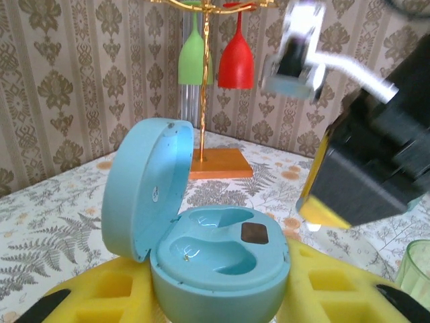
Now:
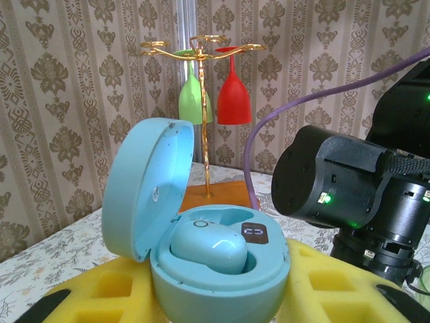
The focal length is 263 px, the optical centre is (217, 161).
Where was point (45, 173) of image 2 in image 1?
[32, 118]
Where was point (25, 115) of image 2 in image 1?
[11, 51]
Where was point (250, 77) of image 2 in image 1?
[256, 42]
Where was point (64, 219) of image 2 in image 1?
[51, 168]
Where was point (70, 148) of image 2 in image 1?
[60, 95]
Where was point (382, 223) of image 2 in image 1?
moved
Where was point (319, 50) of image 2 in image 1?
[332, 19]
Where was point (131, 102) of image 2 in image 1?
[128, 55]
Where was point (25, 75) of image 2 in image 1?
[12, 4]
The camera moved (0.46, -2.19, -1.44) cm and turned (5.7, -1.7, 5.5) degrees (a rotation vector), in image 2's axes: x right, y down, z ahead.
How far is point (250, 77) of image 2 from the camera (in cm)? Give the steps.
Same point in image 1: (256, 42)
Lens distortion: small
Corrected for the turn = (256, 42) rotated by (-5.7, 1.7, -5.5) degrees = (252, 68)
Shift in y = 68 - 77 = -9 px, too small to triangulate
Depth ≈ 75.8 cm
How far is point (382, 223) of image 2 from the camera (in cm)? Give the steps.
Same point in image 1: it moved, so can't triangulate
Depth ≈ 19.8 cm
